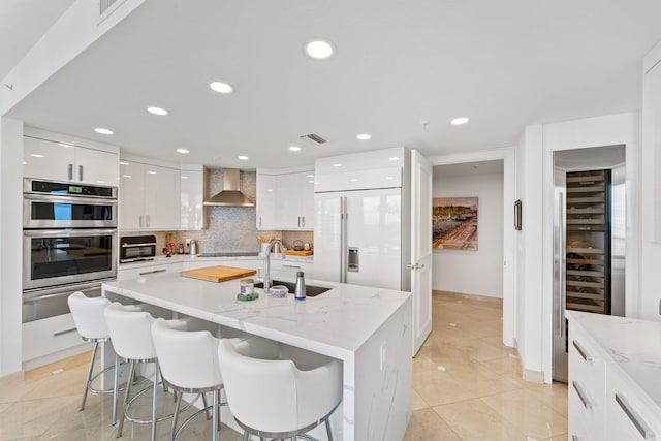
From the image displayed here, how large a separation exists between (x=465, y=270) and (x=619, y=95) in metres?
3.68

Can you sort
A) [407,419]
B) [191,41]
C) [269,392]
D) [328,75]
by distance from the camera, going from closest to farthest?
[269,392], [191,41], [328,75], [407,419]

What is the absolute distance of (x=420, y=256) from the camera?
3072mm

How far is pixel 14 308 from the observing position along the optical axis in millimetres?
2410

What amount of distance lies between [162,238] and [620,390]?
16.7 ft

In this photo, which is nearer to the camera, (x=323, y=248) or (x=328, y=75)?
(x=328, y=75)

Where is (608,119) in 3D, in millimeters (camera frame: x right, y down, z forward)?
(2233, -812, 2176)

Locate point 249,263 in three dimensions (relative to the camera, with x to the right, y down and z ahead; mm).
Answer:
(-1289, 690, 4312)

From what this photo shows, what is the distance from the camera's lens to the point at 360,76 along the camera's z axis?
1604mm

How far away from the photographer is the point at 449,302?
15.8ft

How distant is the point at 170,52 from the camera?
1.36m

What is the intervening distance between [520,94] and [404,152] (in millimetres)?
1334

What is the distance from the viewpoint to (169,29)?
1.19 meters

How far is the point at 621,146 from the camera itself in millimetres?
2137

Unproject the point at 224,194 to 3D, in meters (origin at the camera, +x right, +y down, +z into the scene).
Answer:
(-1.74, -0.43, 4.46)

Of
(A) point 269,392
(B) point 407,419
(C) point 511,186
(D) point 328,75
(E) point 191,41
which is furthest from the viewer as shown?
(C) point 511,186

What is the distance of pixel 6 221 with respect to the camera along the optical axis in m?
2.35

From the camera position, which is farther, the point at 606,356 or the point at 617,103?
the point at 617,103

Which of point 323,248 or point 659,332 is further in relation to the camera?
point 323,248

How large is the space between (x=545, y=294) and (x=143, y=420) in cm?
334

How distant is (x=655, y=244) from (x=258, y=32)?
7.21 feet

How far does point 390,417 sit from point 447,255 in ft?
13.5

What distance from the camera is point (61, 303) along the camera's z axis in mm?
2764
